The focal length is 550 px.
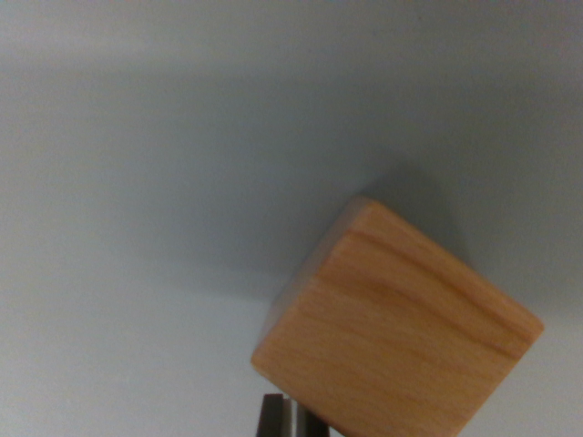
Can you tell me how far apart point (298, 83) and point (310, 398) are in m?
0.079

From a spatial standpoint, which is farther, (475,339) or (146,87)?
(146,87)

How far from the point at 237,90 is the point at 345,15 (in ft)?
0.111

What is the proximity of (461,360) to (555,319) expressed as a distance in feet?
0.149

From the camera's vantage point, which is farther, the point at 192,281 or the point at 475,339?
the point at 192,281

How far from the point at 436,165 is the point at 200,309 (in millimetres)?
75

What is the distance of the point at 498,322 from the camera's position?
11.9 centimetres

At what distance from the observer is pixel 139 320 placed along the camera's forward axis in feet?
0.508

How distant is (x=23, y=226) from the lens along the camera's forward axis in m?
0.153

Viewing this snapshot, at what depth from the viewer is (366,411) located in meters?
0.123

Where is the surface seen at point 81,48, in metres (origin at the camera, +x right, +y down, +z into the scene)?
(-0.056, -0.046, 0.147)

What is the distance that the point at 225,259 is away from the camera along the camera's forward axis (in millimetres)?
152

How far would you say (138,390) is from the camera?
6.20 inches

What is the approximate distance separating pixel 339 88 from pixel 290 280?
53 millimetres

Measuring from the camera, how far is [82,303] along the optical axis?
0.508 ft

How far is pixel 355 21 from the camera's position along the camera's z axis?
144 millimetres

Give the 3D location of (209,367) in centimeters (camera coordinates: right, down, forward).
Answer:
(-2.4, 4.0, 15.6)

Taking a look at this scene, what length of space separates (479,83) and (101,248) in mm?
110

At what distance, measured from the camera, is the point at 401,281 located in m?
0.118

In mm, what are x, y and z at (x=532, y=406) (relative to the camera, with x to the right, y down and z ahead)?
(65, 50, 154)

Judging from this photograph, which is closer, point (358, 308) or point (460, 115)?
point (358, 308)
